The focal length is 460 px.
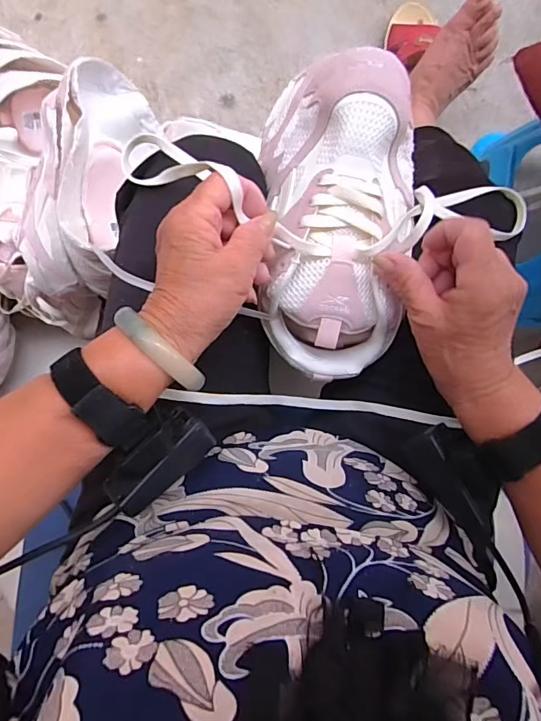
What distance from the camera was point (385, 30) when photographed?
0.73 meters

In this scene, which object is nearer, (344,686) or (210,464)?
(344,686)

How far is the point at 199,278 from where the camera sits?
0.26 metres

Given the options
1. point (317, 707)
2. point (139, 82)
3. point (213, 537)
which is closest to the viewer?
point (317, 707)

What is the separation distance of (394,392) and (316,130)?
0.21 meters

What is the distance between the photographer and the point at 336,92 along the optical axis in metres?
0.32

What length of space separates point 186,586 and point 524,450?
212 mm

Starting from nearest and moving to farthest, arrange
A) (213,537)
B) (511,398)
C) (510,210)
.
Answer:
(213,537) → (511,398) → (510,210)

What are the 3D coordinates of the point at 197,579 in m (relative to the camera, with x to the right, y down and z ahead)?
(-0.035, 0.105, 0.220)

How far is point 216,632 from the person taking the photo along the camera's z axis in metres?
0.20

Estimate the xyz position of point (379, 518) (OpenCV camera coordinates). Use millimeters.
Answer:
(73, 105, 307)

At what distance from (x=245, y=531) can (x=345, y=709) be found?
0.308 feet

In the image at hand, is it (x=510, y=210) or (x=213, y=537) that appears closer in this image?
(x=213, y=537)

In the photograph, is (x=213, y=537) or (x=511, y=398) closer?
(x=213, y=537)

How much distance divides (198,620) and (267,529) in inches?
2.83

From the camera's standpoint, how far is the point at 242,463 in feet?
1.07

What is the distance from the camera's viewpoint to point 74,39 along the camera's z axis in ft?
2.36

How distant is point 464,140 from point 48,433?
2.603 ft

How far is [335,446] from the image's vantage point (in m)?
0.36

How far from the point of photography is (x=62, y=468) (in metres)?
0.25

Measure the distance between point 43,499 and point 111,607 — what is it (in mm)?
74

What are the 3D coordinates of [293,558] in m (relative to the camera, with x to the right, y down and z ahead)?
(0.012, 0.103, 0.238)

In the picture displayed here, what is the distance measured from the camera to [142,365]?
0.25 meters
